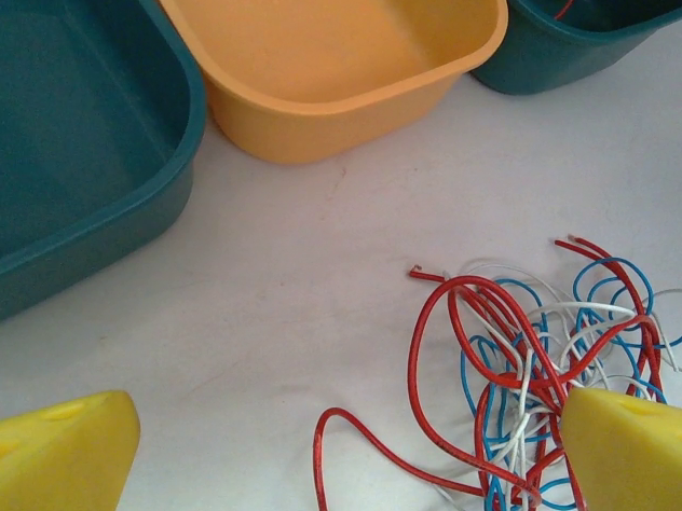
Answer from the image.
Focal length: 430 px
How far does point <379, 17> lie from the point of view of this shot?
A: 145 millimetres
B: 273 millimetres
B
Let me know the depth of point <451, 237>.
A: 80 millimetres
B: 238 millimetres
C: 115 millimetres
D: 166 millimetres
B
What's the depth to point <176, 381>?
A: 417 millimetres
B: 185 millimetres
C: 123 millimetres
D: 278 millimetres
B
